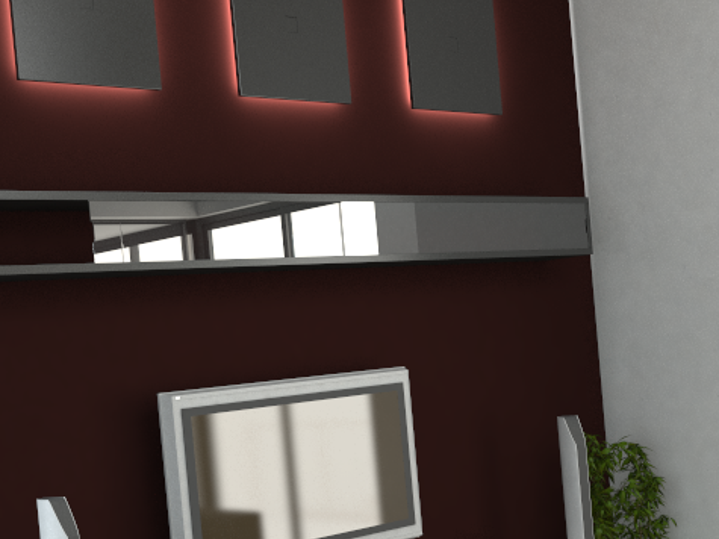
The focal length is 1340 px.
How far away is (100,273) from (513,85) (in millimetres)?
3064

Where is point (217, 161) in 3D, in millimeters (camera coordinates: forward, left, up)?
(5863, 620, 467)

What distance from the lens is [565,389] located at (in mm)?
7433

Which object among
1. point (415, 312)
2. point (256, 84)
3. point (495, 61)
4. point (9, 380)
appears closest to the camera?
point (9, 380)

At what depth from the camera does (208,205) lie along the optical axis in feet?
17.8

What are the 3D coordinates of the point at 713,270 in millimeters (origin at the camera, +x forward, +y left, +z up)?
(7170, -1839, -13)

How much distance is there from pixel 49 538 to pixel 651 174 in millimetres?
4095

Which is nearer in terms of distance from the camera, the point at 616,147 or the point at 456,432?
the point at 456,432

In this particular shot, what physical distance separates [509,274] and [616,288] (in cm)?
76

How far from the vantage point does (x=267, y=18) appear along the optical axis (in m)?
6.08

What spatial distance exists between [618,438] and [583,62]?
82.9 inches

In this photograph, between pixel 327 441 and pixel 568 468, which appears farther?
pixel 568 468

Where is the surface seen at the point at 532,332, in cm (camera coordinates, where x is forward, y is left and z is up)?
(728, -92, -34)

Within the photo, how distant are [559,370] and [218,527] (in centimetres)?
266

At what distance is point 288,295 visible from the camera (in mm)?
6068

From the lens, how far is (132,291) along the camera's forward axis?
17.9 feet

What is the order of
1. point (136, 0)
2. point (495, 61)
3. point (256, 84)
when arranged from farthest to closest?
point (495, 61) → point (256, 84) → point (136, 0)

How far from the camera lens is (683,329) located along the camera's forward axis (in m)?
7.30

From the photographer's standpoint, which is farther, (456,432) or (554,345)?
(554,345)

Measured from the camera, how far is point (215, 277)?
5783mm

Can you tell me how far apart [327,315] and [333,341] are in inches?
4.9

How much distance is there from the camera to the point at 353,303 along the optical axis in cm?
635

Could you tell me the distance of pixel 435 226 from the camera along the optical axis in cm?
636
